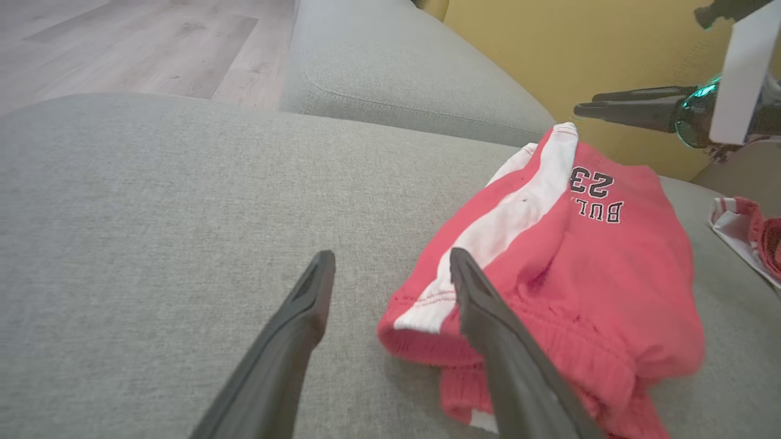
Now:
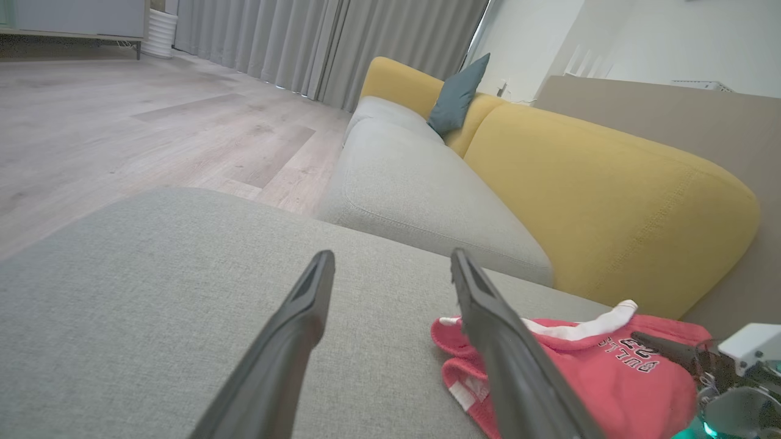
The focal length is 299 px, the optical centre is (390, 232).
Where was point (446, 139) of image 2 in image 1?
[418, 2]
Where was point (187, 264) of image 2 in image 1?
[73, 197]
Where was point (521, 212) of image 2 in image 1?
[521, 76]
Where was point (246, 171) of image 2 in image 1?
[184, 81]
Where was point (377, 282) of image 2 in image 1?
[371, 176]
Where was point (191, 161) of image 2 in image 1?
[114, 80]
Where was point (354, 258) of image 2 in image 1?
[333, 150]
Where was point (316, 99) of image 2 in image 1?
out of view
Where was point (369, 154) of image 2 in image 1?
[327, 24]
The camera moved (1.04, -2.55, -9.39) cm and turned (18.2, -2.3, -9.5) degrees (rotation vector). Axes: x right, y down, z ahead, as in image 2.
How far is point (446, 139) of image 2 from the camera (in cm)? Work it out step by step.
In image 1: (418, 2)
Lens distortion: small
With the camera's turn undone = (418, 2) rotated by (-18.2, 2.3, 9.5) degrees = (450, 133)
Parallax in y = 133 − 139 = -6 px, too small to triangulate
Estimated depth ≈ 190.1 cm
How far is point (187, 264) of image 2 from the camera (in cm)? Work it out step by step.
In image 1: (73, 197)
Lens distortion: too large to triangulate
Estimated depth ≈ 26.7 cm
